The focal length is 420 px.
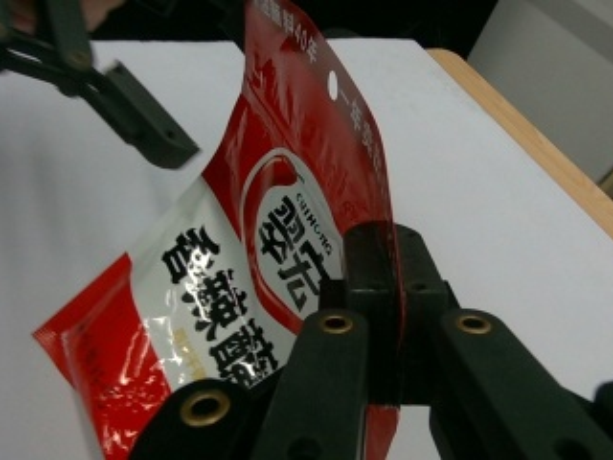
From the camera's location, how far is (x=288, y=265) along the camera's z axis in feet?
0.54

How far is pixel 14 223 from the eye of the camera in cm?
27.5

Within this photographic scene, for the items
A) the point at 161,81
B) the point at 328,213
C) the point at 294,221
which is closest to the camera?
the point at 328,213

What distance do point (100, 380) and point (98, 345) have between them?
0.02m

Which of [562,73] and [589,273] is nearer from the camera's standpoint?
[589,273]

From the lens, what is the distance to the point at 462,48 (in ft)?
4.53

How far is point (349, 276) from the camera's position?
84 mm

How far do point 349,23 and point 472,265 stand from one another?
1.47 m

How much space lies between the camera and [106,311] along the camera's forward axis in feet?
0.70

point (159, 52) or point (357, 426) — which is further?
point (159, 52)

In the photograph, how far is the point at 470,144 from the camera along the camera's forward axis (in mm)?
421

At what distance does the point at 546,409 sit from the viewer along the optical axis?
0.05 meters

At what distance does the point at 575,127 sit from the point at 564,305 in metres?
1.30

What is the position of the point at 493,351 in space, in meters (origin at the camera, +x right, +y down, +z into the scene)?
(0.028, 0.018, 0.060)

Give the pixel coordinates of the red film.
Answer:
(295, 181)

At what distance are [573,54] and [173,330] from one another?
1.52m

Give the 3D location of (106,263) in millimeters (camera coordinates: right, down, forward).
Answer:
(-123, 21, 267)

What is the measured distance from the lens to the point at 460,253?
0.32 metres
